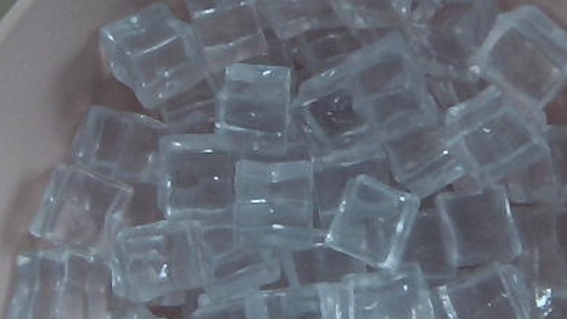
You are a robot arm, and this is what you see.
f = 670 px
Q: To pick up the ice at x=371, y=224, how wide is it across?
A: 2.2 cm
